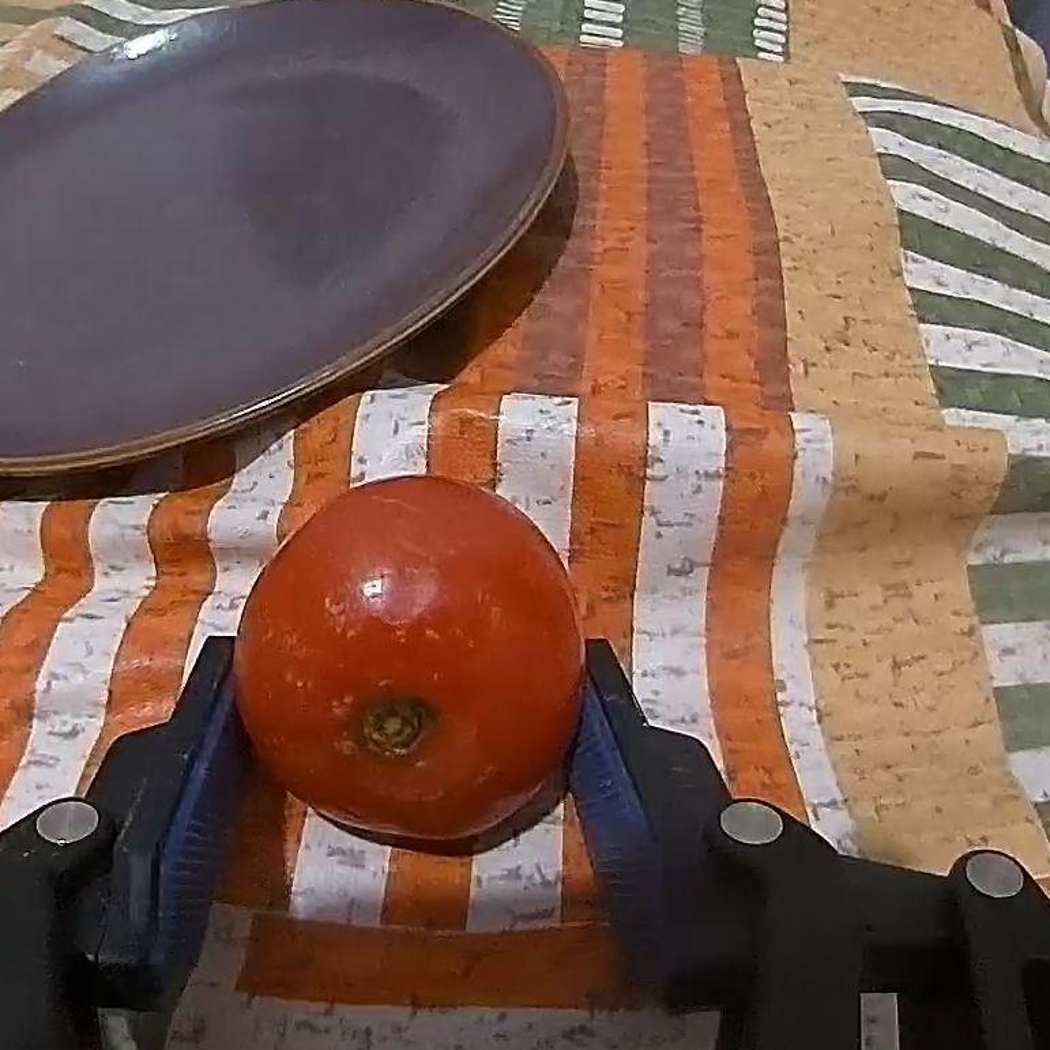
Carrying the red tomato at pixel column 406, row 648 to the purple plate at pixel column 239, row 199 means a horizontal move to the left in the frame.
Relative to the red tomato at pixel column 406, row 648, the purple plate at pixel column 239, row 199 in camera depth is farther.
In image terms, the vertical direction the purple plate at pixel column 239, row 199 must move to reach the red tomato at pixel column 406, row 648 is down.
